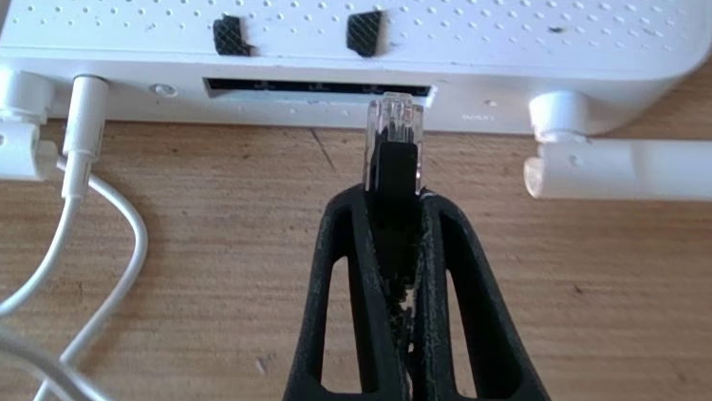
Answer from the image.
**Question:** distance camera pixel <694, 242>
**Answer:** approximately 174 millimeters

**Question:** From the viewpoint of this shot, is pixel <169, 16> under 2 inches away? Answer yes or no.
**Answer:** no

